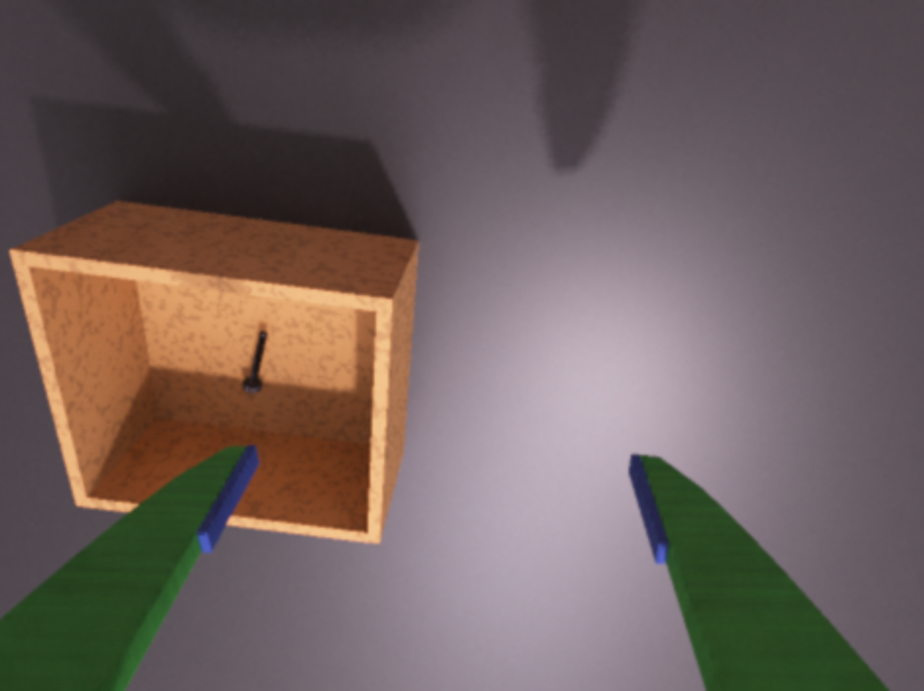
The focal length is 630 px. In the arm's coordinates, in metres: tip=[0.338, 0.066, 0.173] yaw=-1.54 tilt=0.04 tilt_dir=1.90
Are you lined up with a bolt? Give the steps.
Bolt: at (253, 378)
Spot straight below the gripper: (468, 311)
Error right in the picture ≈ -0.079 m
Error up in the picture ≈ -0.027 m
Picture right, in the arm's axes = (cos(yaw), sin(yaw)) = (cos(-1.54), sin(-1.54)) = (0.031, -1.000)
Picture up, in the arm's axes = (-sin(yaw), cos(yaw)) = (1.000, 0.031)
Move = error right * picture right + error up * picture up = -0.079 * (0.031, -1.000) + (-0.027) * (1.000, 0.031) = (-0.029, 0.078) m
Target = tip + move = (0.338, 0.066) + (-0.029, 0.078) = (0.309, 0.144) m
Length of the move = sqrt((-0.029)^2 + 0.078^2) = 0.083 m
Lined up (within 0.02 m)? 0.083 >= 0.02, so no
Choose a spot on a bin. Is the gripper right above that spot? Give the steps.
Bin: at (196, 351)
Spot straight below the gripper: (468, 311)
Error right in the picture ≈ -0.102 m
Error up in the picture ≈ -0.018 m
Picture right, in the arm's axes = (cos(yaw), sin(yaw)) = (cos(-1.54), sin(-1.54)) = (0.031, -1.000)
Picture up, in the arm's axes = (-sin(yaw), cos(yaw)) = (1.000, 0.031)
Move = error right * picture right + error up * picture up = -0.102 * (0.031, -1.000) + (-0.018) * (1.000, 0.031) = (-0.021, 0.101) m
Target = tip + move = (0.338, 0.066) + (-0.021, 0.101) = (0.317, 0.167) m
Length of the move = sqrt((-0.021)^2 + 0.101^2) = 0.103 m
Lined up (within 0.02 m)? 0.103 >= 0.02, so no
